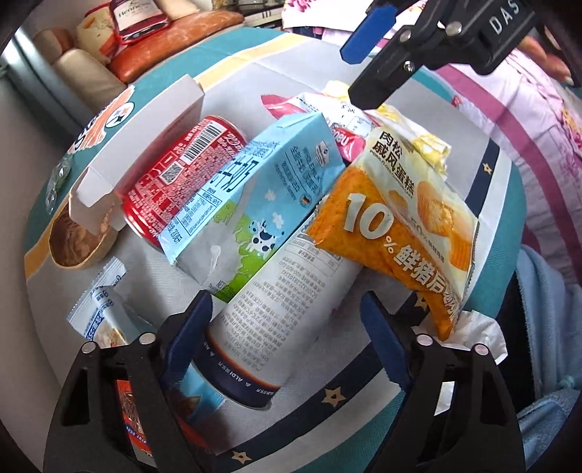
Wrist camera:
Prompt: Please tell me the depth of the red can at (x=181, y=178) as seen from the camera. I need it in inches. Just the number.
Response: 4.7

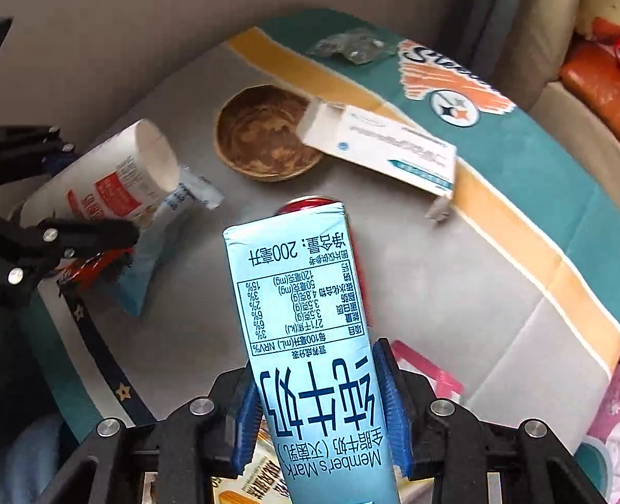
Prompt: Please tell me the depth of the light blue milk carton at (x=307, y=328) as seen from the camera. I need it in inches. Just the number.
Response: 3.5

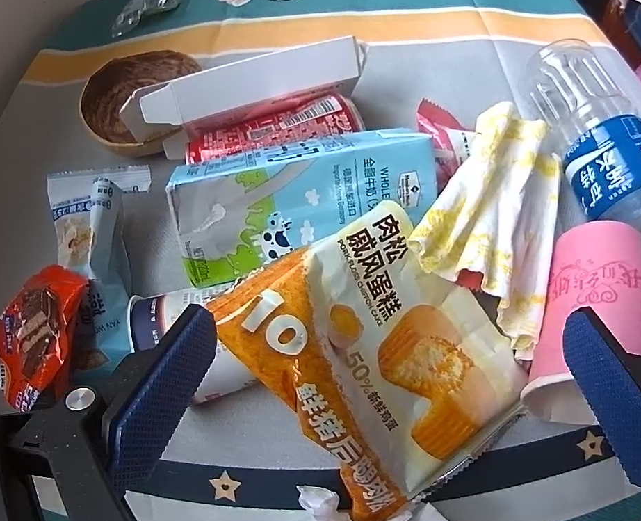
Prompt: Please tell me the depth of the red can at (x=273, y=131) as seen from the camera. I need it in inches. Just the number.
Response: 8.4

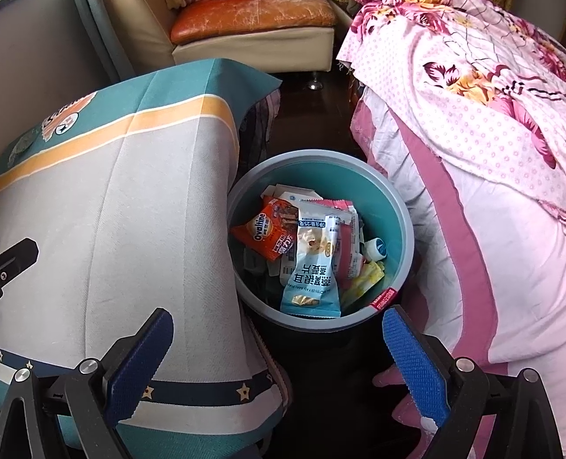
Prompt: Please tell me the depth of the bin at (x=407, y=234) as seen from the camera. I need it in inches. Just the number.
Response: 11.7

